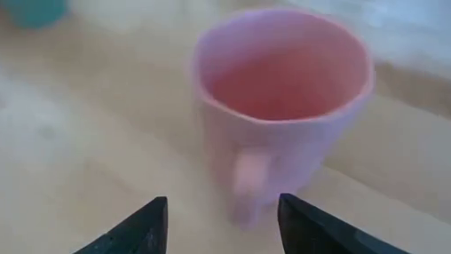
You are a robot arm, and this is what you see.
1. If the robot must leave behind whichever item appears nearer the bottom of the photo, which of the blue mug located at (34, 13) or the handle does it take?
The blue mug
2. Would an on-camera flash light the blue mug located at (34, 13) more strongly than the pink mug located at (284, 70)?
No
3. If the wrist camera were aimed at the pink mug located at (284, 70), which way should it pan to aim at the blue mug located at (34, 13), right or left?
Left
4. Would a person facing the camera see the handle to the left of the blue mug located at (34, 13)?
Yes
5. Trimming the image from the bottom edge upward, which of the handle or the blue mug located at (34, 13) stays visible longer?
The blue mug
